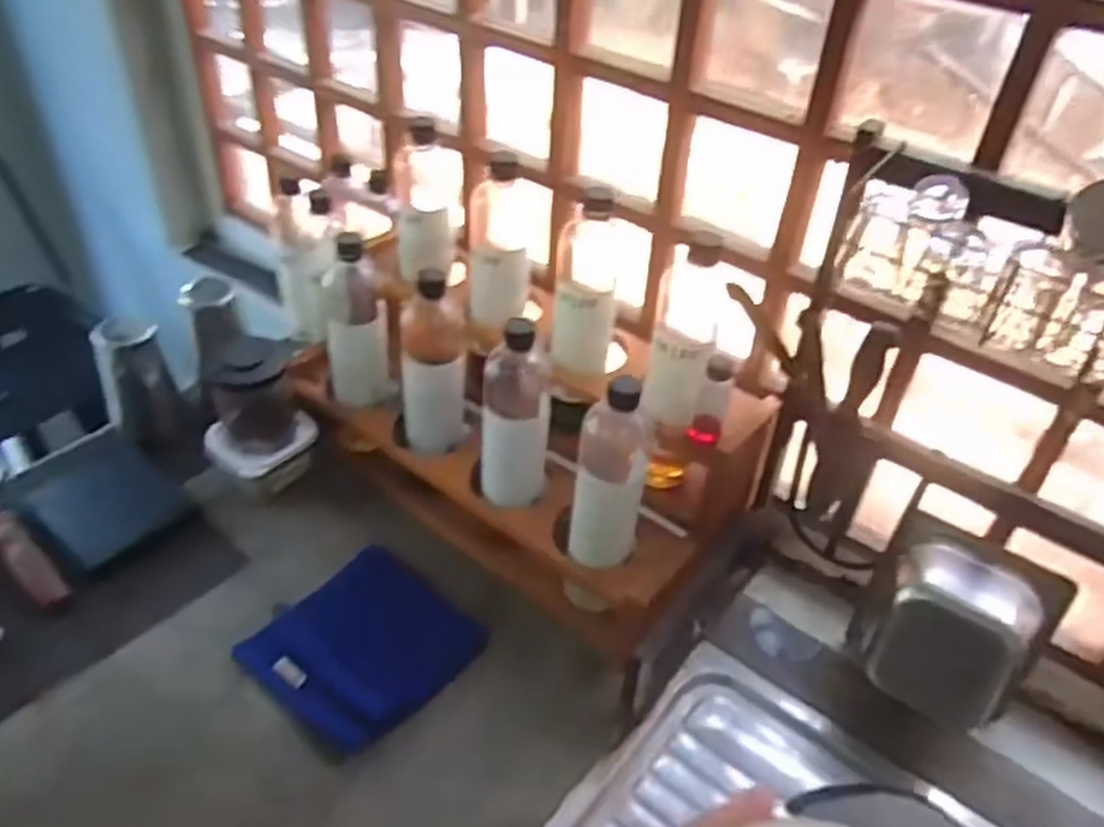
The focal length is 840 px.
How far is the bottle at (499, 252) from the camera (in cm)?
90.0
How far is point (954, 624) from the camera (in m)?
0.73
